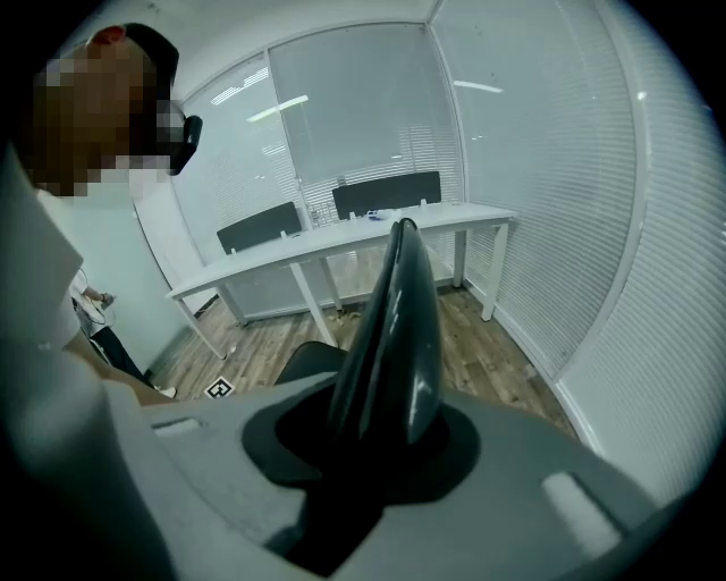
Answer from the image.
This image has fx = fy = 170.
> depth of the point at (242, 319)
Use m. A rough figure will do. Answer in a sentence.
The point at (242, 319) appears at a camera distance of 1.7 meters.
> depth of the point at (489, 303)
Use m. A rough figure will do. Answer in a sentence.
The point at (489, 303) appears at a camera distance of 1.0 meters.
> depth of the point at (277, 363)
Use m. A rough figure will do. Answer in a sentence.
The point at (277, 363) appears at a camera distance of 1.2 meters.
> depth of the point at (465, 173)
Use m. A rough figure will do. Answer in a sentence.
The point at (465, 173) appears at a camera distance of 1.0 meters.
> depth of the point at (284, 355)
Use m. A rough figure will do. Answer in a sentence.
The point at (284, 355) appears at a camera distance of 1.2 meters.
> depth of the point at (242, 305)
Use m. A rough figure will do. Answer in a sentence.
The point at (242, 305) appears at a camera distance of 1.6 meters.
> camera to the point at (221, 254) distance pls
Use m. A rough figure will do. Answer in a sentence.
The range from the camera to the point at (221, 254) is 1.3 meters.
